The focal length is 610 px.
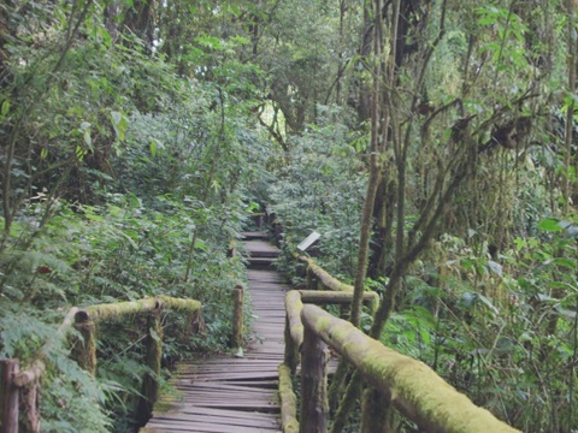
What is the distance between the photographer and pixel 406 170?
4.52 metres

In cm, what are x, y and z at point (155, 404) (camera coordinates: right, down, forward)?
(-123, 174, 575)

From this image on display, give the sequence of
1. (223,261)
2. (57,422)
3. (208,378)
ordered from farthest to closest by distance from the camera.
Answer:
(223,261)
(208,378)
(57,422)

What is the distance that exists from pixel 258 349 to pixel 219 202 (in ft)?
12.8

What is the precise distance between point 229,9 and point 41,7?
7.27 ft

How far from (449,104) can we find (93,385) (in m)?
2.67

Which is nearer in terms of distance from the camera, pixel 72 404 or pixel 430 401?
pixel 430 401

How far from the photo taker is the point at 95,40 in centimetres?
516

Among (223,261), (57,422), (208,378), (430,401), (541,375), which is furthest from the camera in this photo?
(223,261)

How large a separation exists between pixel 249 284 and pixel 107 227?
785 cm

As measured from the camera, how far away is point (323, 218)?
13.9 meters

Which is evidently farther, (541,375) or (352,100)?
(352,100)

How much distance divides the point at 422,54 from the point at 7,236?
3560mm

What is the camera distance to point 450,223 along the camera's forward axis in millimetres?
3922

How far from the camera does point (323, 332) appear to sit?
369 centimetres

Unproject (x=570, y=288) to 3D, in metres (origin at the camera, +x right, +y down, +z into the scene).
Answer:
(1.50, 0.38, 3.22)

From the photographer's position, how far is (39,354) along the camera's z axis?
2834mm

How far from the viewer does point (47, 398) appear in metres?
3.00

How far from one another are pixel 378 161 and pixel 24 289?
102 inches

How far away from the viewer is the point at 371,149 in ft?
17.9

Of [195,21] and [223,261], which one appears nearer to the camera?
[223,261]

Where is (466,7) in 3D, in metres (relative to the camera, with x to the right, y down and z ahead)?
(1.26, -1.48, 4.31)

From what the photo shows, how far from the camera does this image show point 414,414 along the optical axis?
2051mm
